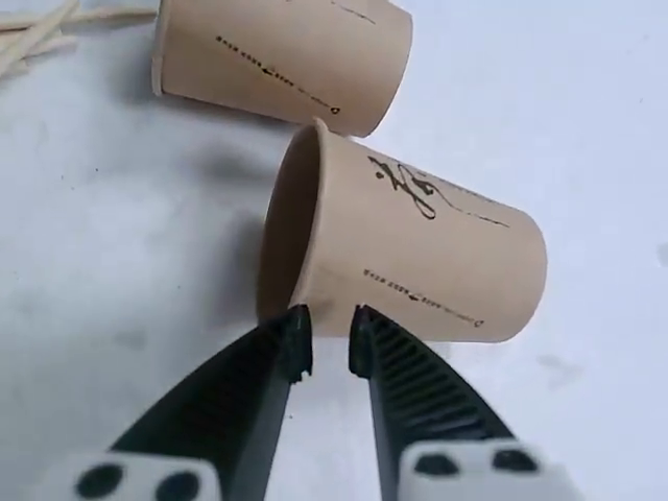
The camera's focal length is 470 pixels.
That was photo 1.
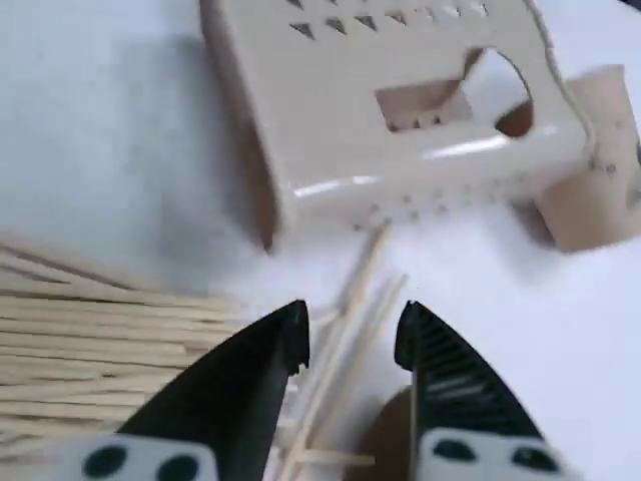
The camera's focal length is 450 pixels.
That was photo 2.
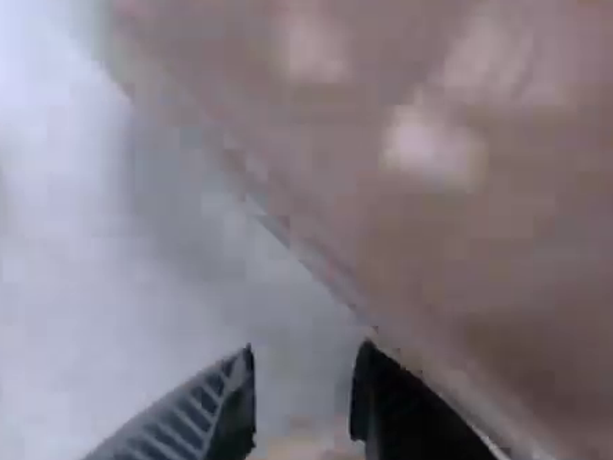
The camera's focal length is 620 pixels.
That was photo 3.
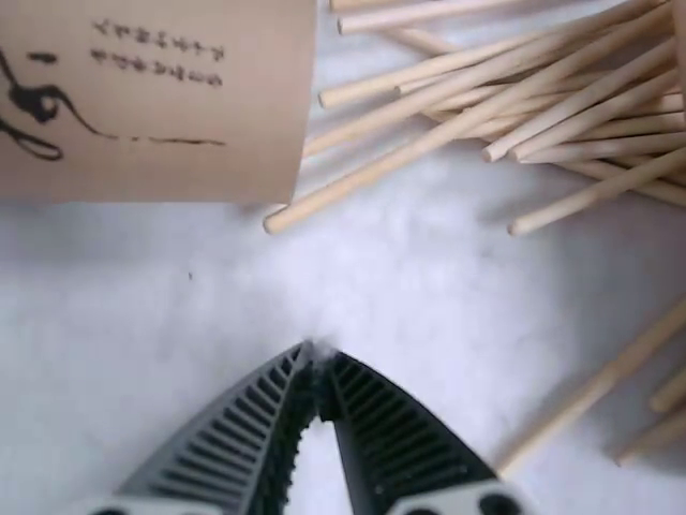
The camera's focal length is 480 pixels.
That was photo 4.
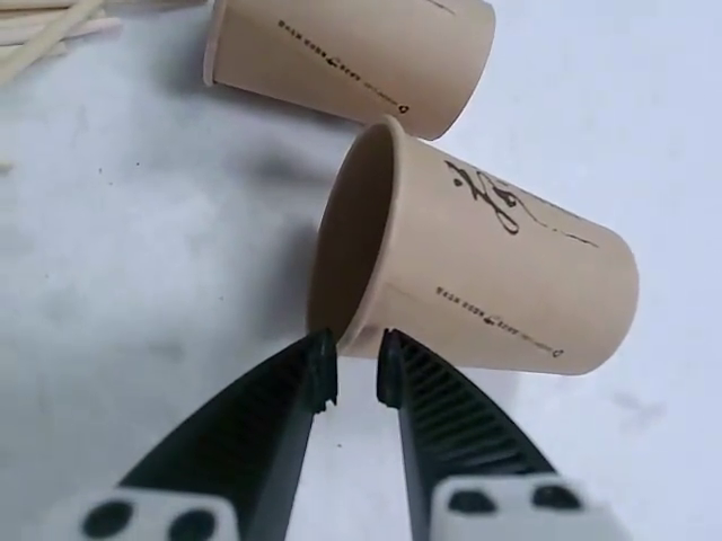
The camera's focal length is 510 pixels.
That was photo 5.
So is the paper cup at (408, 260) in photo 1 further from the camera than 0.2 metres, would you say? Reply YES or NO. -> NO
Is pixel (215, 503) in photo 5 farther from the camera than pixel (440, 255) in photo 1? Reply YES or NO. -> NO
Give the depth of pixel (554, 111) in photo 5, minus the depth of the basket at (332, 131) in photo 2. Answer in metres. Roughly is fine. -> 0.06 metres
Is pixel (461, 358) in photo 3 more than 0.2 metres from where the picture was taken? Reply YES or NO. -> NO
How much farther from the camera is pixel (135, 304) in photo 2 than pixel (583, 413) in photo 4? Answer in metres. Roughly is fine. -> 0.06 metres
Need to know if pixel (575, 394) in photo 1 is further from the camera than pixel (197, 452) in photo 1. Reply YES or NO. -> YES
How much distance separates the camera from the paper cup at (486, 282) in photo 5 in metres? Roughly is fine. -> 0.13 metres
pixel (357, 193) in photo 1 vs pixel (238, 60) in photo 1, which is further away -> Pixel (238, 60) in photo 1
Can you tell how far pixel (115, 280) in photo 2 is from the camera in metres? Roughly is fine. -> 0.22 metres
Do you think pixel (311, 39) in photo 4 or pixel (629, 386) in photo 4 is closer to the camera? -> Pixel (311, 39) in photo 4
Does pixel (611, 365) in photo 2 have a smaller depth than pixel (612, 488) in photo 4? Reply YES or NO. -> NO
